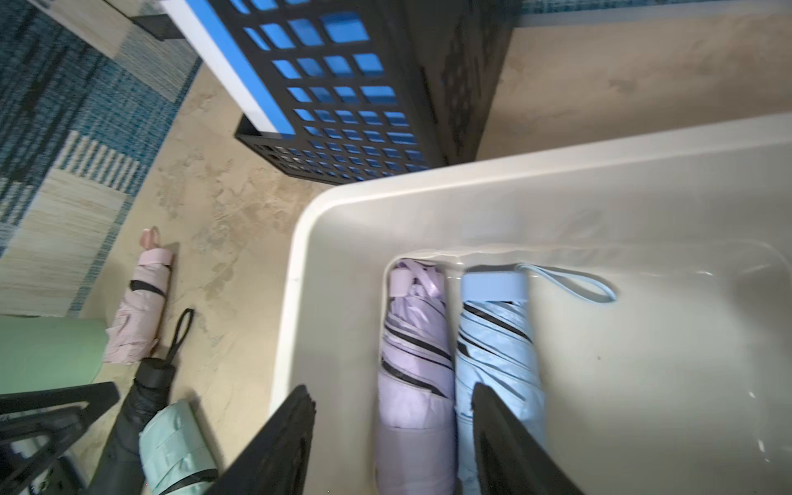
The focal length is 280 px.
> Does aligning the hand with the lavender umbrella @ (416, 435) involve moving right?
yes
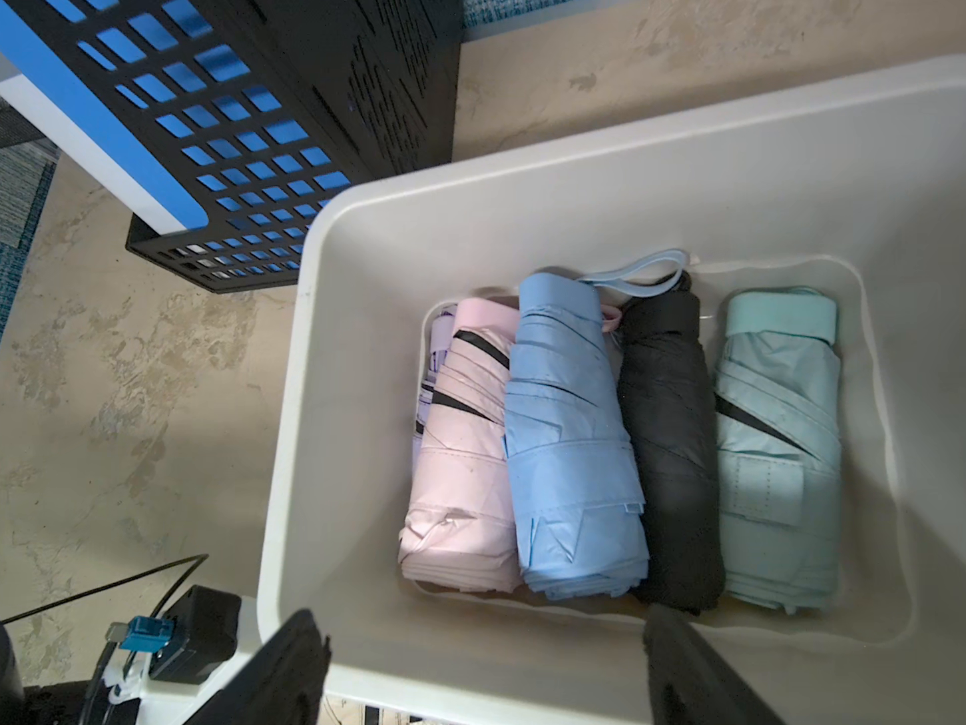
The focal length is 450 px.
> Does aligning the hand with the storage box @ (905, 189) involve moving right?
yes
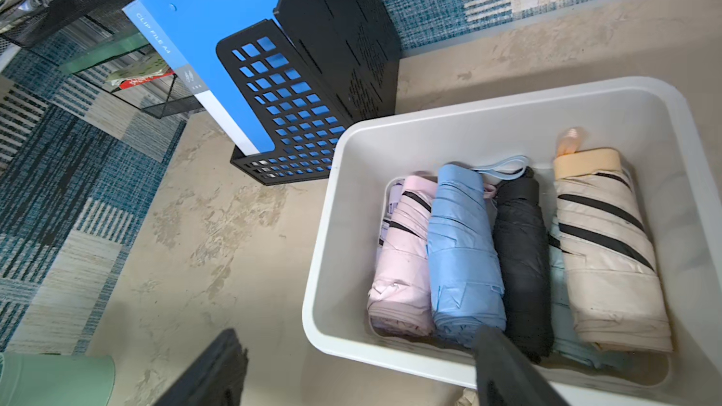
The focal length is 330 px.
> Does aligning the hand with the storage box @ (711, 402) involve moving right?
yes
